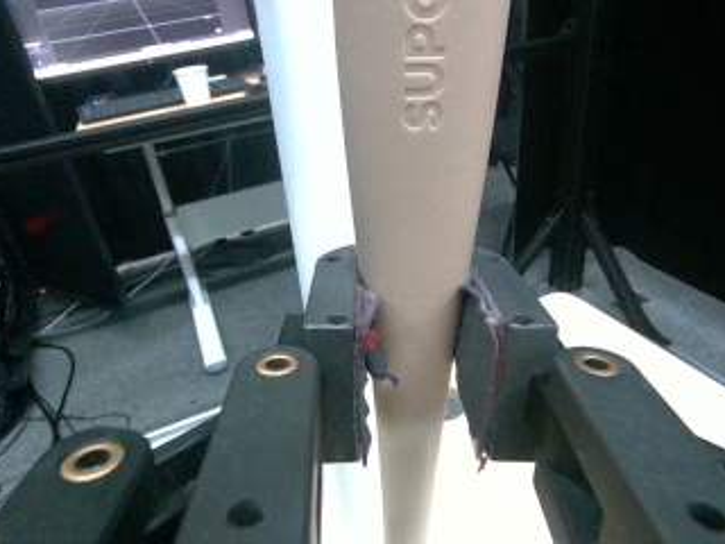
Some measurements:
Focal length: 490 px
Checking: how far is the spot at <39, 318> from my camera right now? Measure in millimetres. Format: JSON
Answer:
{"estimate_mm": 1789}
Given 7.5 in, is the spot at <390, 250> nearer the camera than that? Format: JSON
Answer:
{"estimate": true}
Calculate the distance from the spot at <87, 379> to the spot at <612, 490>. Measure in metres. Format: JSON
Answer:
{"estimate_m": 1.71}
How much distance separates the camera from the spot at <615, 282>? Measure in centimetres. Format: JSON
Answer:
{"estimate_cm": 144}
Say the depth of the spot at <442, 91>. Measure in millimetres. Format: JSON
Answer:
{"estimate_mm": 68}
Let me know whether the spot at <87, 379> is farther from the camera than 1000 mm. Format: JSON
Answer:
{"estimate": true}
